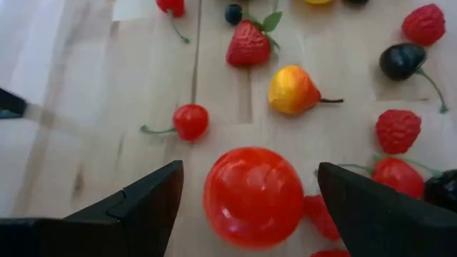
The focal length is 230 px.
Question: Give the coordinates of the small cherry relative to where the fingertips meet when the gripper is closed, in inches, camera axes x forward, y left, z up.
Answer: [1.7, 1.4, 1.0]

